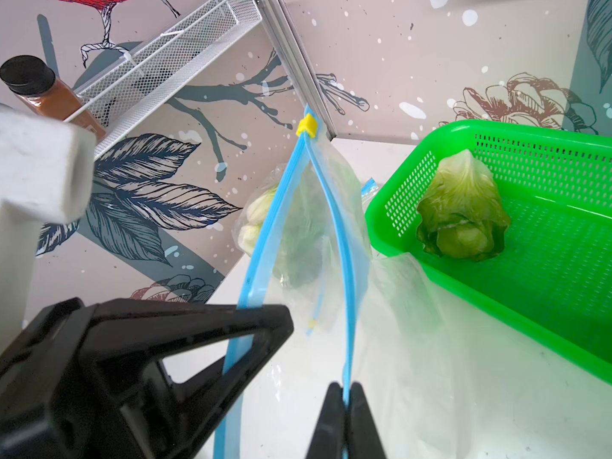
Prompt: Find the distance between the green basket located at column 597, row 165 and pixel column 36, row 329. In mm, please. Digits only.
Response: 536

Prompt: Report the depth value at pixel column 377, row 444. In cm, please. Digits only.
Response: 6.7

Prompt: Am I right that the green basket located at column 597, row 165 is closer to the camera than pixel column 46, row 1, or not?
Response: Yes.

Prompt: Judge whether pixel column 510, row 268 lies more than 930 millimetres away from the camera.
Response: No.

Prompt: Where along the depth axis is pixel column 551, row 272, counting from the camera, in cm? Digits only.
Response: 34.6

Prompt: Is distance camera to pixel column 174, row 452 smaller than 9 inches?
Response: Yes.

